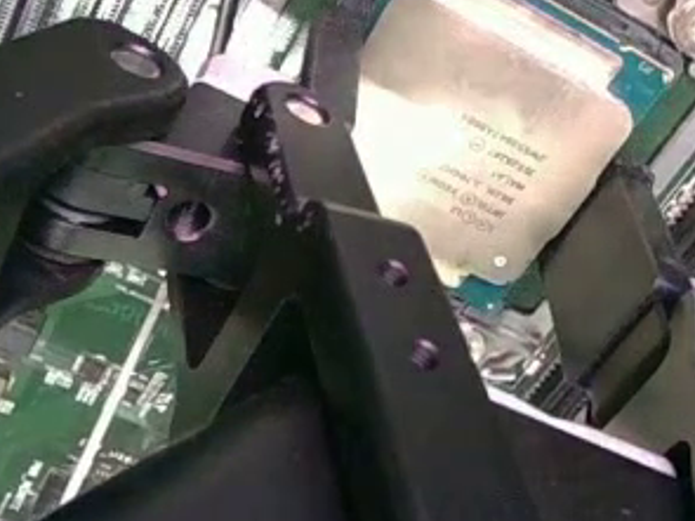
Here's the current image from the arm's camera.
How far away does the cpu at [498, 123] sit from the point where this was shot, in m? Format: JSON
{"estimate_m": 0.138}
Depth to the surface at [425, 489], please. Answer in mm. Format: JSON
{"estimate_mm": 66}
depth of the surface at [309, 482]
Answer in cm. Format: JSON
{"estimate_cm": 7.2}
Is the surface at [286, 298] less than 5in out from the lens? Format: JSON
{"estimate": true}
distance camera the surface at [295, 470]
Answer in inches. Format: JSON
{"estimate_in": 2.8}
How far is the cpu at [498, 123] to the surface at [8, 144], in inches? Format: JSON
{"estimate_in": 3.0}
